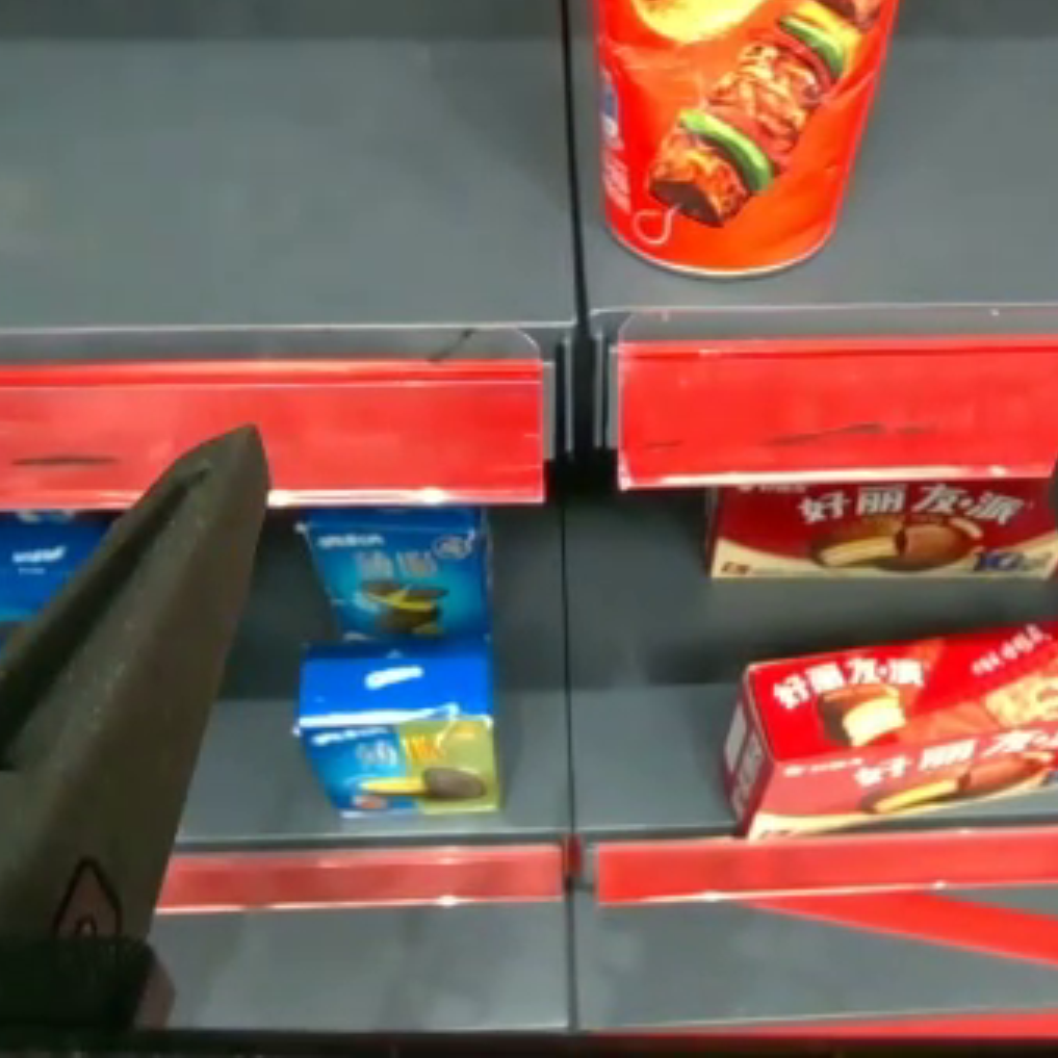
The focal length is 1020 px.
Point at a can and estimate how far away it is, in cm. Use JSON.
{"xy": [741, 39], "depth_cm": 22.0}
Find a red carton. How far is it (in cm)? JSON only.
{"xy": [887, 731], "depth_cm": 51.1}
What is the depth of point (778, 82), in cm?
22.7
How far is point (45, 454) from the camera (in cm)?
26.6
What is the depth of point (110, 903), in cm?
8.1
